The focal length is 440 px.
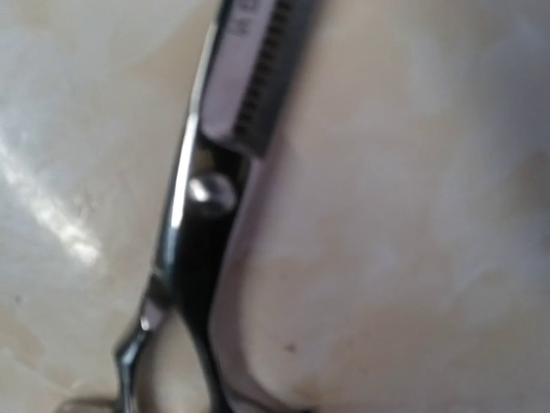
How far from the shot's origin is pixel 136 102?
6.4 centimetres

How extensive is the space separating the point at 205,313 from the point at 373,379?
0.133ft

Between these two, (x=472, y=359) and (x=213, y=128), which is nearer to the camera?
(x=213, y=128)

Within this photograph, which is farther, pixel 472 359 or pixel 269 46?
pixel 472 359

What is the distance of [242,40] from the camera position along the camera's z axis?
0.060m

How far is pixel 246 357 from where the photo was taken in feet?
0.274

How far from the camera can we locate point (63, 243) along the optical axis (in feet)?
0.235

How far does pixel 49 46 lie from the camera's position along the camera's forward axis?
60 mm

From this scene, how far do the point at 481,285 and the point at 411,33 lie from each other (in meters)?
0.051

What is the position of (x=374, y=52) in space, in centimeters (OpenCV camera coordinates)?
(1.6, -2.4, 6.4)

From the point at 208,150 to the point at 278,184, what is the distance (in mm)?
13

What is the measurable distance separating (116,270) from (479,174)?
6.6 cm

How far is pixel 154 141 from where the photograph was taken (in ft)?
0.218

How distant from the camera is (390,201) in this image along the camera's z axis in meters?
0.074

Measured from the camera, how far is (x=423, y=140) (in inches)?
2.76

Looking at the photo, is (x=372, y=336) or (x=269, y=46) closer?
(x=269, y=46)

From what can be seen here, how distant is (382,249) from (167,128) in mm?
42

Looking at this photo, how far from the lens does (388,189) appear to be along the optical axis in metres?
0.073

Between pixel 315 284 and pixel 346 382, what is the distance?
0.086 ft

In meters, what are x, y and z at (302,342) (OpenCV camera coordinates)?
(0.006, 0.026, 0.083)

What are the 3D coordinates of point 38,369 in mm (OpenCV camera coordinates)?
(-48, 34, 81)
